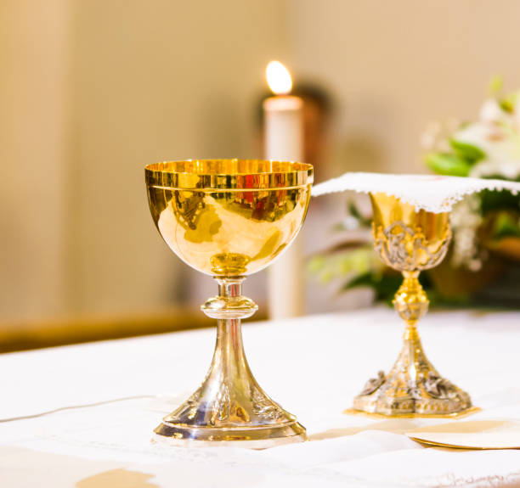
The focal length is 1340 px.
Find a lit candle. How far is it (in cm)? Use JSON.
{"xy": [284, 150], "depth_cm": 144.5}
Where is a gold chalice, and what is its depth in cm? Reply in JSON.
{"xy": [229, 251], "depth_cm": 98.9}
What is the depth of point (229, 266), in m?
1.002
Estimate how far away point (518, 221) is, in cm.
167.3
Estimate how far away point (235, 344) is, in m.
1.017
